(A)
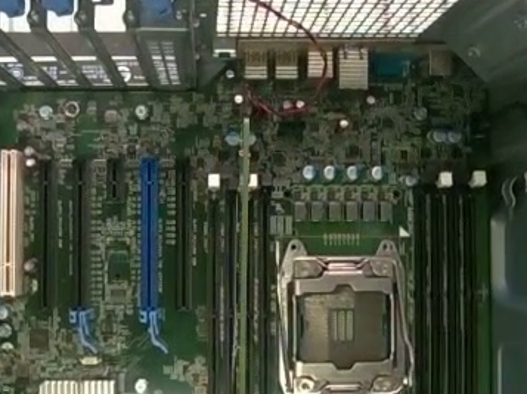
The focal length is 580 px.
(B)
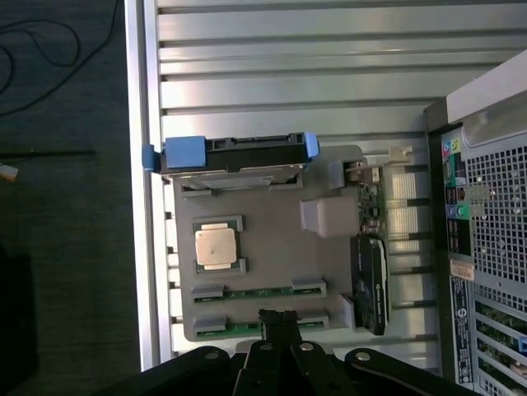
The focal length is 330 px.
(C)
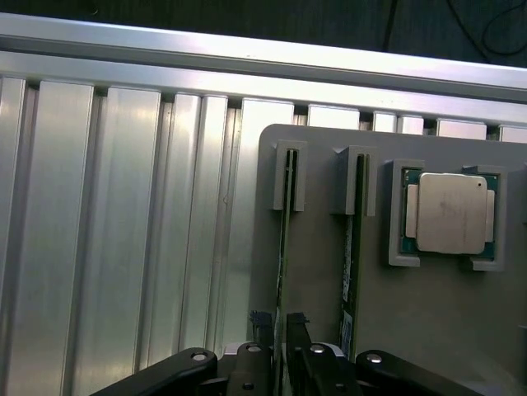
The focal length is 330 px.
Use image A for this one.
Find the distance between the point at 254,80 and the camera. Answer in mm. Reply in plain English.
The point at 254,80 sits 358 mm from the camera.
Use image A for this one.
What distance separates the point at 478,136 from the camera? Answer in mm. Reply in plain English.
By my estimate, the point at 478,136 is 372 mm from the camera.
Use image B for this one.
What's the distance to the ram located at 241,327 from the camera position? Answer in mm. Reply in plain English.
The range from the camera to the ram located at 241,327 is 355 mm.
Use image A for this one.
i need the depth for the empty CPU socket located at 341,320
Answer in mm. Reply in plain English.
The camera is separated from the empty CPU socket located at 341,320 by 354 mm.
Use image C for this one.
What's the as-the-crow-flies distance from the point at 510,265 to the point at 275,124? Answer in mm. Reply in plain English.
The straight-line distance between the point at 510,265 and the point at 275,124 is 160 mm.
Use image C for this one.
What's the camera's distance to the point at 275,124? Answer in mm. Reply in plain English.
By my estimate, the point at 275,124 is 188 mm from the camera.
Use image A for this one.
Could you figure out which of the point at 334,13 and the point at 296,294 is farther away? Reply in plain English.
Between the point at 334,13 and the point at 296,294, the object deeper in the scene is the point at 296,294.
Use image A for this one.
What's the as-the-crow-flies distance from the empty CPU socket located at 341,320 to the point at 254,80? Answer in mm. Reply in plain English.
Between the empty CPU socket located at 341,320 and the point at 254,80, the distance is 155 mm.
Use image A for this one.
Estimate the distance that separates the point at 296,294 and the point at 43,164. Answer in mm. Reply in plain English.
A string stretched from the point at 296,294 to the point at 43,164 would measure 168 mm.
